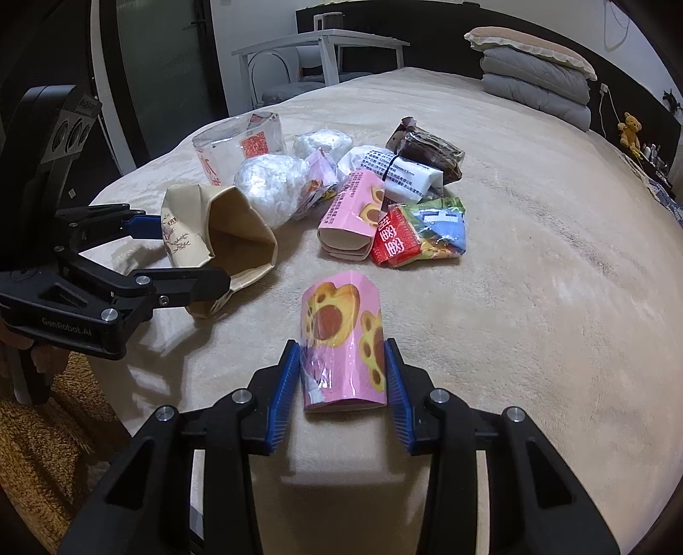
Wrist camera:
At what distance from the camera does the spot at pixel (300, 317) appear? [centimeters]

14.3 cm

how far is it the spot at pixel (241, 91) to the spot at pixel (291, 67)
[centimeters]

36.5 cm

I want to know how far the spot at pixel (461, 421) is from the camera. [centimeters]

6.2 cm

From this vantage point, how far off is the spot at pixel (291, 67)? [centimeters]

124.1 cm

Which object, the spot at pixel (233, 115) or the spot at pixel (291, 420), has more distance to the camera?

the spot at pixel (233, 115)

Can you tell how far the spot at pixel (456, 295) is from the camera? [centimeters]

14.3 cm

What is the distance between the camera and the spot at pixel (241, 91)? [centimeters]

129.5 cm

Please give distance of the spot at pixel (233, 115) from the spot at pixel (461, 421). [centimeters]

188.6 cm

